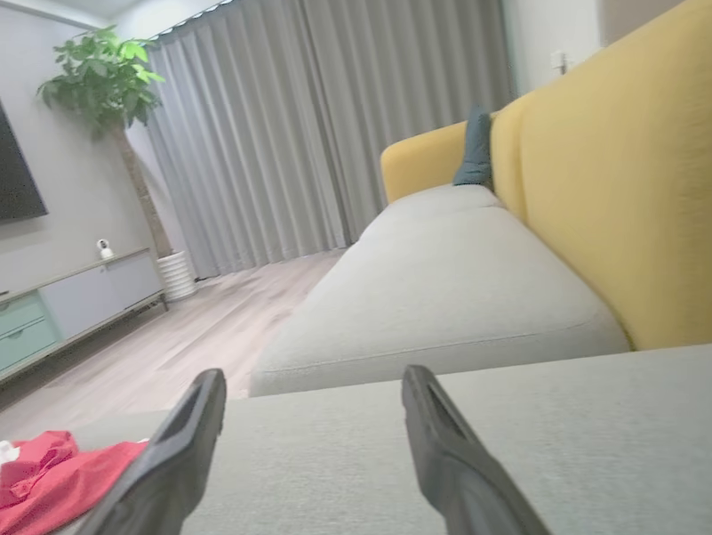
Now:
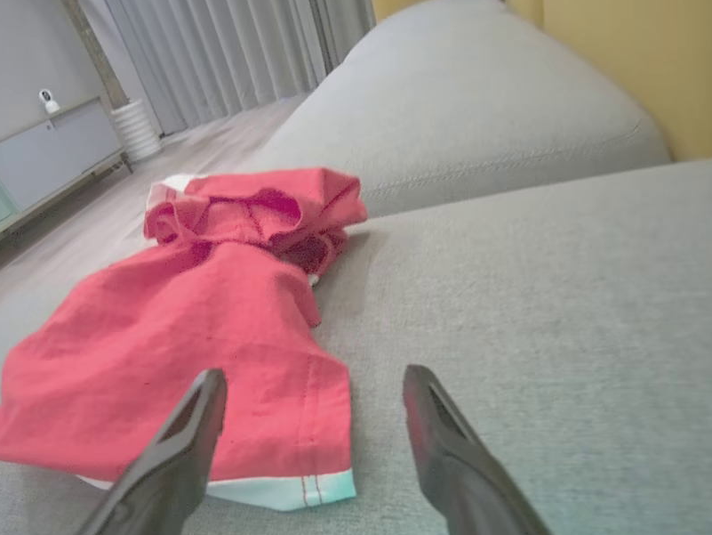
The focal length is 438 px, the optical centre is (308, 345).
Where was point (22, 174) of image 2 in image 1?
[72, 307]
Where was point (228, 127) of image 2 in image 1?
[256, 276]
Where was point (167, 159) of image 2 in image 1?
[201, 300]
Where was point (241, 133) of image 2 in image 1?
[268, 283]
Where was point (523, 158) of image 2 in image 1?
[506, 337]
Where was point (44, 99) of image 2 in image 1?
[101, 247]
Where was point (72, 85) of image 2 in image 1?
[126, 237]
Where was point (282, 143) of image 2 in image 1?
[313, 309]
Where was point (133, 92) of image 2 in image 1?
[178, 244]
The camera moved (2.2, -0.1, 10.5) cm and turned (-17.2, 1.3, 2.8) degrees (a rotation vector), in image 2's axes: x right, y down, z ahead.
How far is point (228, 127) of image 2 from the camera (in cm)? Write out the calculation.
Match in image 1: (256, 276)
Lens distortion: small
Corrected for the turn = (256, 276) rotated by (17.2, -1.3, -2.8) degrees = (233, 133)
Shift in y = 133 − 127 = 6 px, too small to triangulate
Depth ≈ 319.2 cm
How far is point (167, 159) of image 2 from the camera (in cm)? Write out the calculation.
Match in image 1: (201, 300)
Lens distortion: small
Corrected for the turn = (201, 300) rotated by (17.2, -1.3, -2.8) degrees = (176, 164)
Shift in x = 176 − 167 = 9 px, too small to triangulate
Depth ≈ 294.8 cm
